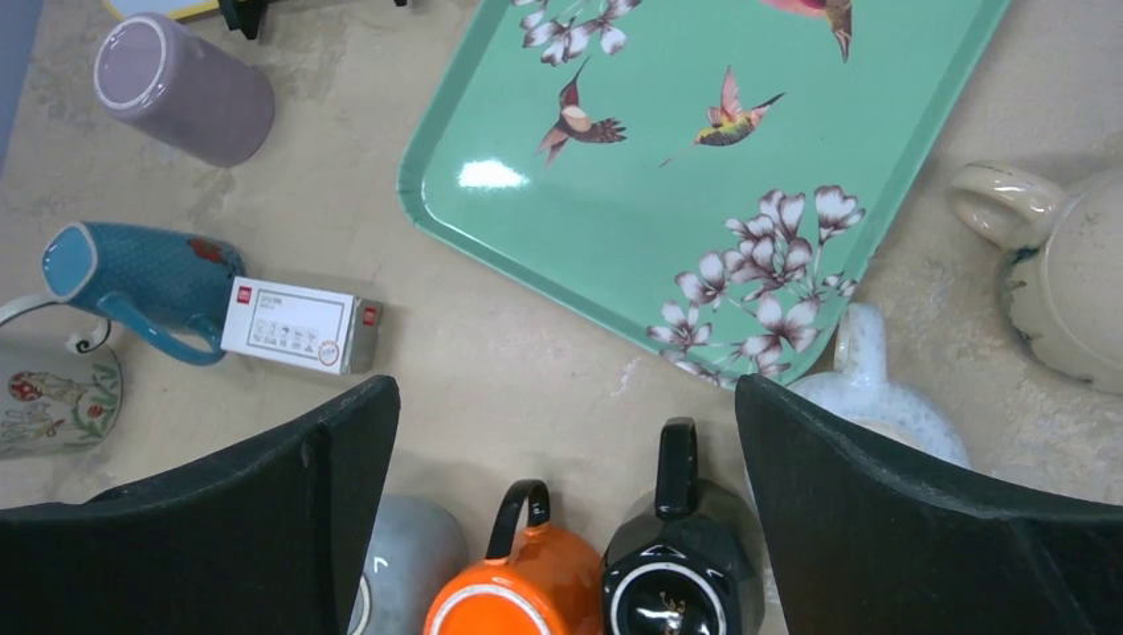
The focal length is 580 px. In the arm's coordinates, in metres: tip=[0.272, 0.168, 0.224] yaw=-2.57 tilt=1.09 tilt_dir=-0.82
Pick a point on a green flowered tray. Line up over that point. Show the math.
Green flowered tray: at (668, 148)
Going straight down, the gripper lands at: (684, 405)
Offset right in the image ≈ -0.004 m
Offset up in the image ≈ 0.162 m
Image right, in the arm's axes = (cos(yaw), sin(yaw)) = (cos(-2.57), sin(-2.57)) = (-0.841, -0.541)
Image up, in the arm's axes = (-sin(yaw), cos(yaw)) = (0.541, -0.841)
Move = offset right · image right + offset up · image up = -0.004 · (-0.841, -0.541) + 0.162 · (0.541, -0.841) = (0.091, -0.134) m
Goal = tip + move = (0.272, 0.168) + (0.091, -0.134) = (0.363, 0.034) m
Distance to move = √(0.091² + (-0.134)²) = 0.162 m
Already lined up (within 0.02 m)? 0.162 ≥ 0.02, so no
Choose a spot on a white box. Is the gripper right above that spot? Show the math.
White box: at (306, 327)
Going straight down, the gripper lands at: (684, 405)
Offset right in the image ≈ -0.251 m
Offset up in the image ≈ 0.053 m
Image right, in the arm's axes = (cos(yaw), sin(yaw)) = (cos(-2.57), sin(-2.57)) = (-0.841, -0.541)
Image up, in the arm's axes = (-sin(yaw), cos(yaw)) = (0.541, -0.841)
Move = offset right · image right + offset up · image up = -0.251 · (-0.841, -0.541) + 0.053 · (0.541, -0.841) = (0.240, 0.091) m
Goal = tip + move = (0.272, 0.168) + (0.240, 0.091) = (0.512, 0.259) m
Distance to move = √(0.240² + 0.091²) = 0.257 m
Lined up (within 0.02 m)? 0.257 ≥ 0.02, so no
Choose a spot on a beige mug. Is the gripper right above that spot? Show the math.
Beige mug: at (1054, 224)
Going straight down, the gripper lands at: (684, 405)
Offset right in the image ≈ 0.170 m
Offset up in the image ≈ 0.075 m
Image right, in the arm's axes = (cos(yaw), sin(yaw)) = (cos(-2.57), sin(-2.57)) = (-0.841, -0.541)
Image up, in the arm's axes = (-sin(yaw), cos(yaw)) = (0.541, -0.841)
Move = offset right · image right + offset up · image up = 0.170 · (-0.841, -0.541) + 0.075 · (0.541, -0.841) = (-0.102, -0.155) m
Goal = tip + move = (0.272, 0.168) + (-0.102, -0.155) = (0.170, 0.013) m
Distance to move = √((-0.102)² + (-0.155)²) = 0.186 m
Lined up (within 0.02 m)? 0.186 ≥ 0.02, so no
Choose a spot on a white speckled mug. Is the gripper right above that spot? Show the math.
White speckled mug: at (852, 390)
Going straight down, the gripper lands at: (684, 405)
Offset right in the image ≈ 0.085 m
Offset up in the image ≈ 0.004 m
Image right, in the arm's axes = (cos(yaw), sin(yaw)) = (cos(-2.57), sin(-2.57)) = (-0.841, -0.541)
Image up, in the arm's axes = (-sin(yaw), cos(yaw)) = (0.541, -0.841)
Move = offset right · image right + offset up · image up = 0.085 · (-0.841, -0.541) + 0.004 · (0.541, -0.841) = (-0.069, -0.049) m
Goal = tip + move = (0.272, 0.168) + (-0.069, -0.049) = (0.203, 0.119) m
Distance to move = √((-0.069)² + (-0.049)²) = 0.085 m
Lined up (within 0.02 m)? 0.085 ≥ 0.02, so no
